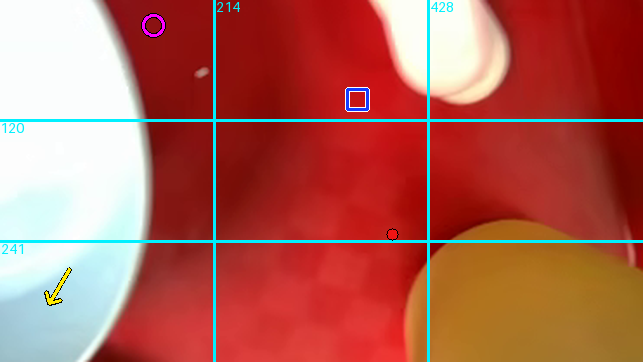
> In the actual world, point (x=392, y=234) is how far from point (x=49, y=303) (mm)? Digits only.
85
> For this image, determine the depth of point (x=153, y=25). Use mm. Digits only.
136
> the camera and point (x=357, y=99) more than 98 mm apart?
yes
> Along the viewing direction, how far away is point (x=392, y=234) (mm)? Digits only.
152
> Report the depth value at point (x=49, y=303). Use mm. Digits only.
139
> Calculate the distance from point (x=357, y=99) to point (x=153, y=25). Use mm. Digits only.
49
